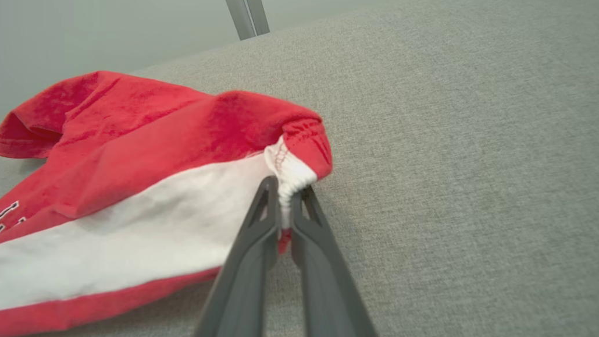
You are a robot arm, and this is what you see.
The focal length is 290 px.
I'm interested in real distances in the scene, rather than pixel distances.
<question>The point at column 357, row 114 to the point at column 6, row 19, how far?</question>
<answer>85.0 centimetres</answer>
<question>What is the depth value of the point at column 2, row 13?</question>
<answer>55.3 centimetres</answer>
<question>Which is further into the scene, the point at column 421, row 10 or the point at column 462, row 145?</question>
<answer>the point at column 421, row 10</answer>
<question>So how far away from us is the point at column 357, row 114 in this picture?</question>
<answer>20.9 centimetres</answer>
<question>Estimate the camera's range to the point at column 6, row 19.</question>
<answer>56.3 centimetres</answer>
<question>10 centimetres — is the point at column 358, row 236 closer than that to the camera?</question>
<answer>no</answer>
